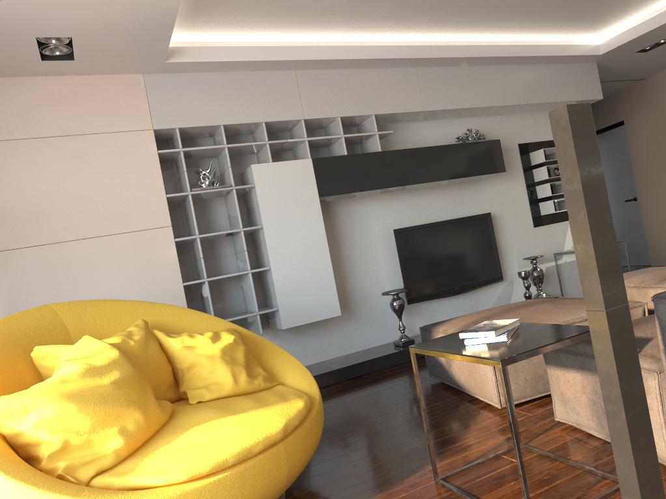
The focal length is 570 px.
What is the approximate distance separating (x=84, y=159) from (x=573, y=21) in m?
4.27

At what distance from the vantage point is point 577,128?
4.99 ft

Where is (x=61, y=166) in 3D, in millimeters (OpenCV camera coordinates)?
(-1780, -548, 4002)

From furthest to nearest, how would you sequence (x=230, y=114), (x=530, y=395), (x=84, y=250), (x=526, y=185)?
(x=526, y=185), (x=230, y=114), (x=84, y=250), (x=530, y=395)

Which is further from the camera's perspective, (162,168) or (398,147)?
(398,147)

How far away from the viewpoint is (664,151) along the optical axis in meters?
7.02

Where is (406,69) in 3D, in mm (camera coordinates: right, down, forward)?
(652, -1597, 5017)

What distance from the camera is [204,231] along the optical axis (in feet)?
15.3

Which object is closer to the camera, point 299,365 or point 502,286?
point 299,365

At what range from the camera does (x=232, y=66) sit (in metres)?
4.35

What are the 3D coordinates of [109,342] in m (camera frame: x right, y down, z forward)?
(-0.95, 0.40, 2.56)

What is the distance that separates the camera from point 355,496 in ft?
7.67

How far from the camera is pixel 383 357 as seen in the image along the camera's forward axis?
4.61 metres

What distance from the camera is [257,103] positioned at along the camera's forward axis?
14.8ft

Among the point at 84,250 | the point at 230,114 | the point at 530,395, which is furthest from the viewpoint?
the point at 230,114

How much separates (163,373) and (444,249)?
3258mm

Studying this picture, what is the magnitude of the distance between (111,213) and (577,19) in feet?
14.0

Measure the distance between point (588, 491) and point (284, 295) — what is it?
287 cm

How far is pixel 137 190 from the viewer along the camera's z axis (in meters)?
4.15

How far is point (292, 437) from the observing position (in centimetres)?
230

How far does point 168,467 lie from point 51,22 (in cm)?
253

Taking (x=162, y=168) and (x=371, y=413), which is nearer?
(x=371, y=413)

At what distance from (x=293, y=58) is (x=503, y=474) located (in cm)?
336
